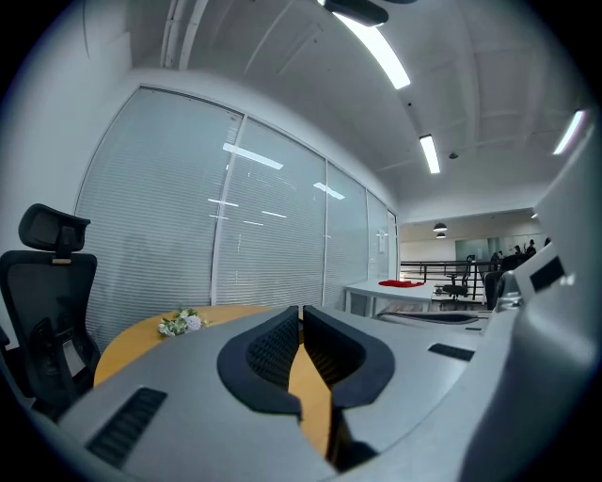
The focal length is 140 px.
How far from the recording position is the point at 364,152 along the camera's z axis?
2.552 m

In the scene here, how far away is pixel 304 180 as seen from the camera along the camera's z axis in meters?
1.408

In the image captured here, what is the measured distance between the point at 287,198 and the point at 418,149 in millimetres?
3502

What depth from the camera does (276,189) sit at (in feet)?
3.900

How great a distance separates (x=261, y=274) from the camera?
1062mm

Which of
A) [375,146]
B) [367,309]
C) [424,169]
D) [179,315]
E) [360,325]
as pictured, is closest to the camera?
[360,325]

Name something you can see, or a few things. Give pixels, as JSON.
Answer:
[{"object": "tabletop", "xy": [127, 342]}]

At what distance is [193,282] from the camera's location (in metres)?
0.758

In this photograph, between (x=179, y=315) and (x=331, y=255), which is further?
(x=331, y=255)

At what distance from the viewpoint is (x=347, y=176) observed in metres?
1.967

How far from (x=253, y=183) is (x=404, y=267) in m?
4.963

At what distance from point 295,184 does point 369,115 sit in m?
2.239

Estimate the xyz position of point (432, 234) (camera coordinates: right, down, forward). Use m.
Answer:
(4.199, -0.162, 3.562)

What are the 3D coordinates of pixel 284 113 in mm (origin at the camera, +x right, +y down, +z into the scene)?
(-175, -1441, 1299)

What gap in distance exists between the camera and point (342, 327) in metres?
0.071

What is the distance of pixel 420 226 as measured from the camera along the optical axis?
344.0cm

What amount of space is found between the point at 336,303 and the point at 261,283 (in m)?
1.013

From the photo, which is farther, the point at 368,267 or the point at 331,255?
the point at 368,267
